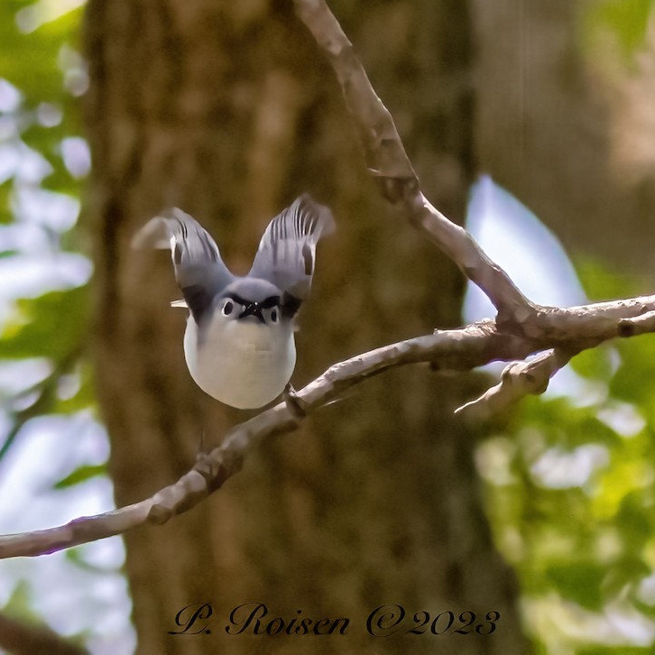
1. Measure the straight-line distance from point 562,327 to the small bird @ 241,304. [millimeters] Roughly is fine.
Close to 123 mm.
2. What depth does the camera see the small bird at, in millimeters? Roughly is fine.
It's 511 mm away.
3. Estimate depth: point 562,334. [millimeters] Roughly is fine.
About 557 mm.
